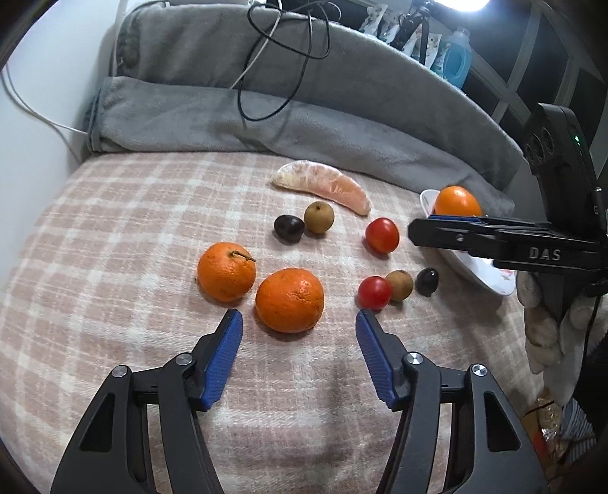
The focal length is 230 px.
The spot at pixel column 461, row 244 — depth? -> 4.6 inches
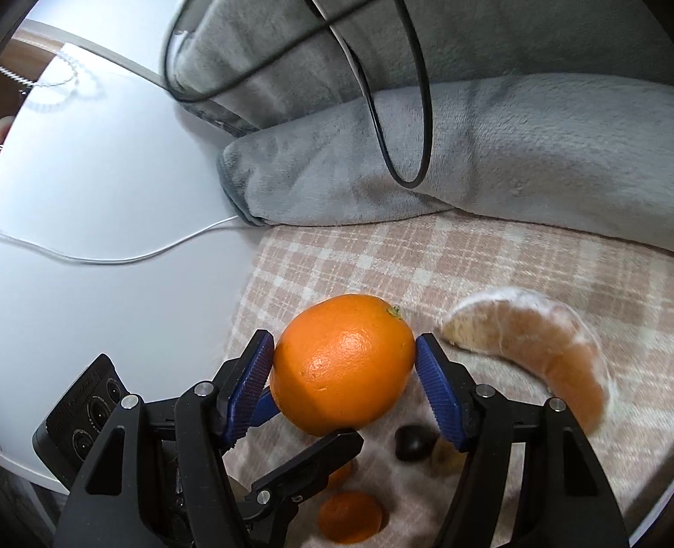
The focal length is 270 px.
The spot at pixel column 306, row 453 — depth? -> 3.6 inches
